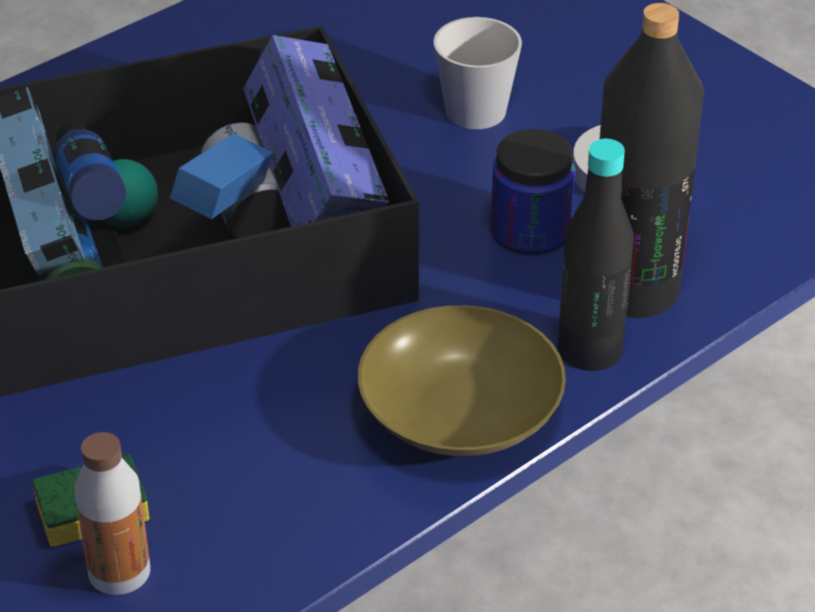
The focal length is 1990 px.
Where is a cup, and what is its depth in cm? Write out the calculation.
Position in the image: (477, 69)
Endpoints: (477, 17), (477, 128)
Size in the image = 128 - 17 = 111 px
Actual size: about 11.7 cm
Distance = focal length * actual size / size in the image = 1990 * 11.7 / 111 = 209.8 cm
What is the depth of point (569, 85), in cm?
214.2
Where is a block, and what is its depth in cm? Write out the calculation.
Position in the image: (221, 175)
Endpoints: (204, 151), (238, 199)
Size in the image = sqrt((238 - 204)^2 + (199 - 151)^2) = 59 px
Actual size: about 5.4 cm
Distance = focal length * actual size / size in the image = 1990 * 5.4 / 59 = 182.1 cm
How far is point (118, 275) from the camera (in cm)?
174.2
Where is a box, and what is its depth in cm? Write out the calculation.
Position in the image: (311, 133)
Endpoints: (263, 143), (354, 111)
Size in the image = sqrt((354 - 263)^2 + (143 - 111)^2) = 96 px
Actual size: about 9.5 cm
Distance = focal length * actual size / size in the image = 1990 * 9.5 / 96 = 196.9 cm
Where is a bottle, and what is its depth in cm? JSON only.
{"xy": [655, 154], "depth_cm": 173.6}
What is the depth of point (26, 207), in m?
1.803
